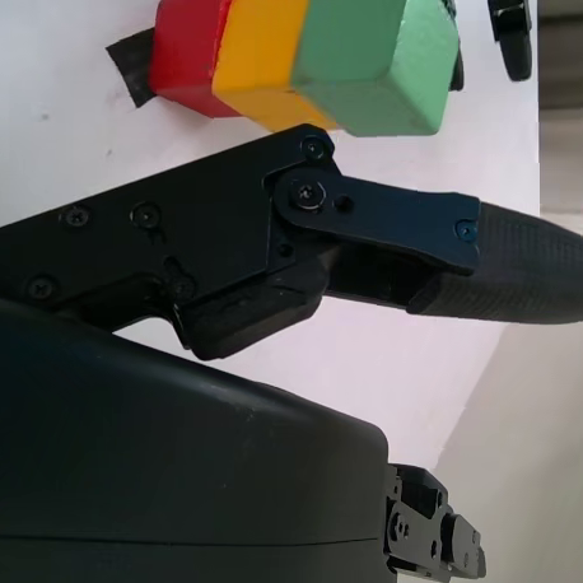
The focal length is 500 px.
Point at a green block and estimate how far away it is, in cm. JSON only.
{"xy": [374, 64], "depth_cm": 18.2}
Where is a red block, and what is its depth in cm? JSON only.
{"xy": [190, 26], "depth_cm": 23.7}
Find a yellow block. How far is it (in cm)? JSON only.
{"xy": [264, 28], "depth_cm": 21.5}
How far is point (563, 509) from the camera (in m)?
0.682
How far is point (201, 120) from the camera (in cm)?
28.6
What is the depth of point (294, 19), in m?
0.206
